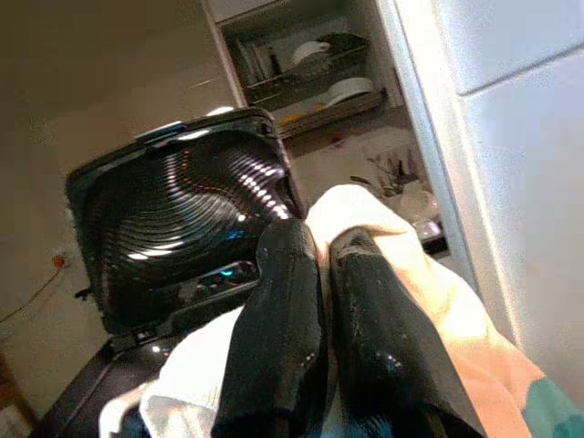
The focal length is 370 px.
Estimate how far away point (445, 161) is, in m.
0.332
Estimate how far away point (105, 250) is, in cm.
79.7
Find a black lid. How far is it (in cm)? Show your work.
Pixel: (173, 210)
Edges: (84, 259), (288, 177)
Size in the image = sqrt((288 - 84)^2 + (259 - 177)^2) = 220 px
True size ≈ 48.1 cm
Distance = focal length * true size / size in the image = 370 * 48.1 / 220 = 80.9 cm
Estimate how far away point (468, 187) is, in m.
0.320
